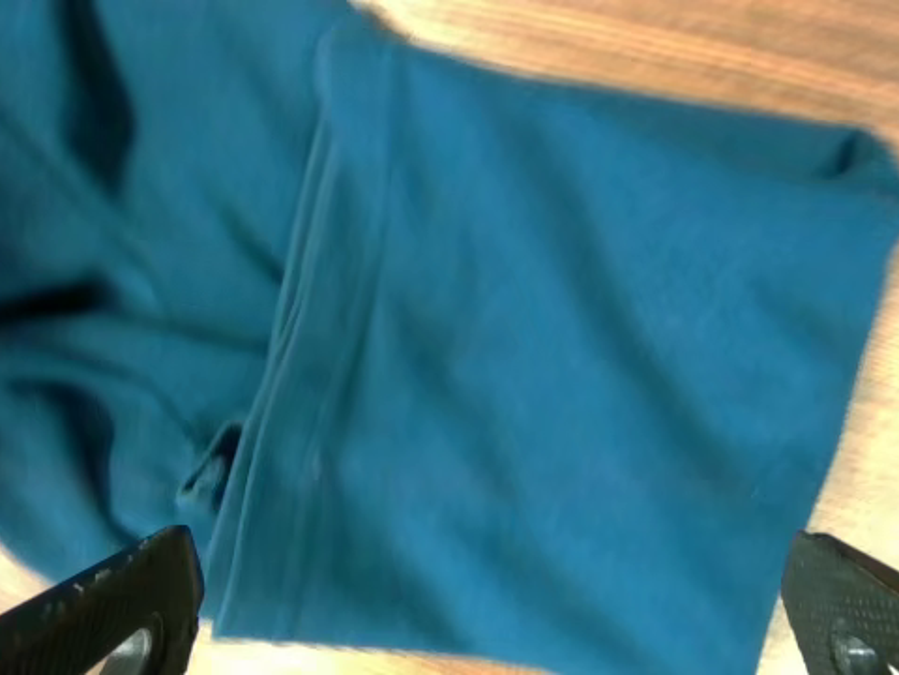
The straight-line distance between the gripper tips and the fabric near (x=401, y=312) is 0.127 m.
